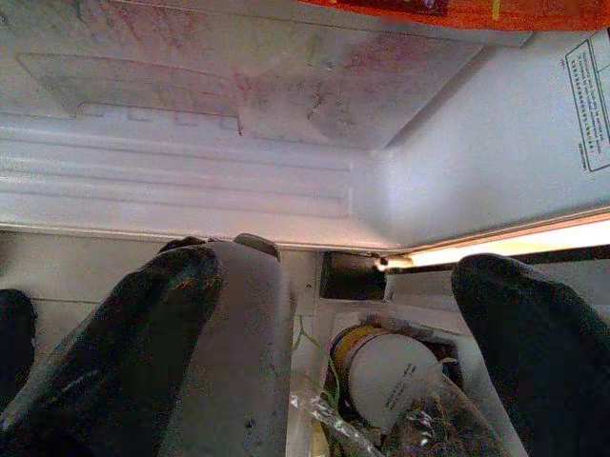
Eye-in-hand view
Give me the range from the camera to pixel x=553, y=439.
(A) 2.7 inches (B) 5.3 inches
A
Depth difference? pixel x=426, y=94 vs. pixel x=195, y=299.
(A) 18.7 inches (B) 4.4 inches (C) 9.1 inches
C
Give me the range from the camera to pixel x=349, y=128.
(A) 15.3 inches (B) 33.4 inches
A
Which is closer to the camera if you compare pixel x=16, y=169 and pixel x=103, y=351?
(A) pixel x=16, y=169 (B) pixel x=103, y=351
B
